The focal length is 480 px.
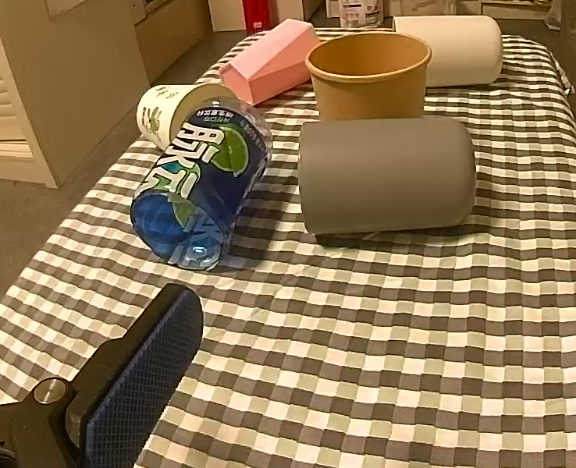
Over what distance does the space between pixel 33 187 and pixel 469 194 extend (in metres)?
1.442

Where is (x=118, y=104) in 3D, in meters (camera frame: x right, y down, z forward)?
(-0.609, -0.419, 1.570)

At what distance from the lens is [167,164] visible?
0.284 metres

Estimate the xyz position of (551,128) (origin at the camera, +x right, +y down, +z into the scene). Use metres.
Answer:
(0.219, -0.085, 0.352)

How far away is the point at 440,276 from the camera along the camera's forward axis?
0.269 meters

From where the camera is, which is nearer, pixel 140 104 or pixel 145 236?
pixel 145 236

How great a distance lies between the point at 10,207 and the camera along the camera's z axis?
1.307 meters

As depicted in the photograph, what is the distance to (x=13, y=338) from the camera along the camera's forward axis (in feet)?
0.925

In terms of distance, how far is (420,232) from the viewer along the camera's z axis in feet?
0.980

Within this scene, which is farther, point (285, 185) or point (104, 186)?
point (104, 186)

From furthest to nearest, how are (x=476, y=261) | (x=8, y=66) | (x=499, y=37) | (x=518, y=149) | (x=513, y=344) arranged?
(x=8, y=66) → (x=499, y=37) → (x=518, y=149) → (x=476, y=261) → (x=513, y=344)

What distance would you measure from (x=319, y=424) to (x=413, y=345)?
64mm

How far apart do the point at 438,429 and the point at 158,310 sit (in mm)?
154

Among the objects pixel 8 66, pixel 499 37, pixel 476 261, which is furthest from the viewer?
pixel 8 66

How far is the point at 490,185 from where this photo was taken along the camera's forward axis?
31.8 cm

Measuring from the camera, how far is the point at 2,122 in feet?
4.208

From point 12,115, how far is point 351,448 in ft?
4.632

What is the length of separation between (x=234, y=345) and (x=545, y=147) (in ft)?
0.902

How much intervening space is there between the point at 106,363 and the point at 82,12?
1539 millimetres

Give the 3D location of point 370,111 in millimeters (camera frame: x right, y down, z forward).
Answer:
(52, -79, 301)

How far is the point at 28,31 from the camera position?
112.0 cm

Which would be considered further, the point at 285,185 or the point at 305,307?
the point at 285,185

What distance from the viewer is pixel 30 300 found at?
30.8 cm
